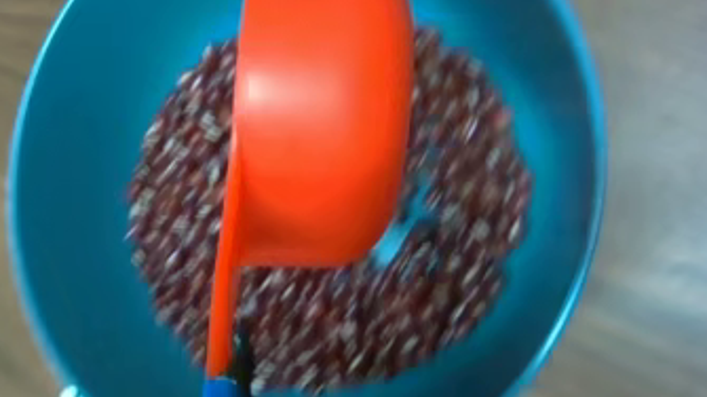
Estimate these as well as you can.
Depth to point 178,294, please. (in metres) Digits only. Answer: 0.227
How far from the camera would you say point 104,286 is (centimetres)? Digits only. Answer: 22.5
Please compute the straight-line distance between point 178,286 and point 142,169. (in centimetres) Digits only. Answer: 4.4
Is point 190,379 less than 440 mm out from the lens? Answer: Yes.
